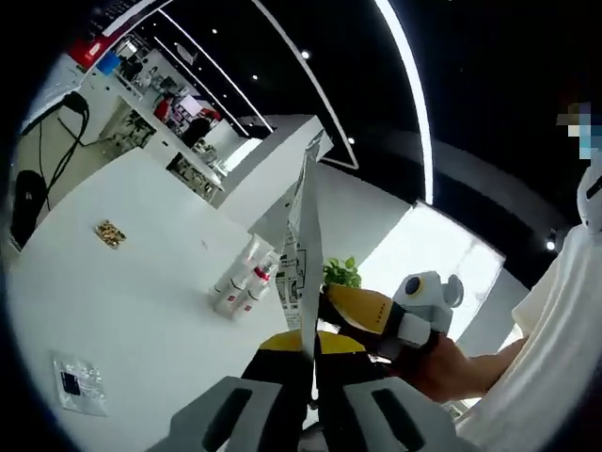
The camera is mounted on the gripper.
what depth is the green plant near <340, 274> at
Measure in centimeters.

Roughly 125.6 centimeters.

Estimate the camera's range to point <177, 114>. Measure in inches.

Roughly 131.4 inches.

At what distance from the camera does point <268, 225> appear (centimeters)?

Roughly 366.9 centimeters.

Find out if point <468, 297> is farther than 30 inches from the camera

Yes.

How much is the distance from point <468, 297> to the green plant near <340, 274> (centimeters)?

Roughly 204.0 centimeters.

